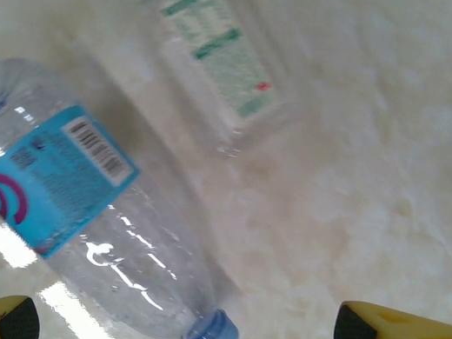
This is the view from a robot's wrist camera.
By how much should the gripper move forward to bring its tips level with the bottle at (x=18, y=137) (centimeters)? Along the tool axis, the bottle at (x=18, y=137) sits beyond the tool tip by 7.4 cm.
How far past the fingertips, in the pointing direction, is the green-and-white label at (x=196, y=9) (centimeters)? In the gripper's forward direction, the gap from the tips to the green-and-white label at (x=196, y=9) measures 12.2 cm.
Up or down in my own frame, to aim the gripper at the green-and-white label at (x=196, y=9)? For pointing at the green-and-white label at (x=196, y=9), the required vertical shift in gripper coordinates is up.
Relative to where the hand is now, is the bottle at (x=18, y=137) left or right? To grasp the bottle at (x=18, y=137), the jaws have to slide left.
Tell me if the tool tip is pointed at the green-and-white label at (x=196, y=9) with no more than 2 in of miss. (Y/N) N
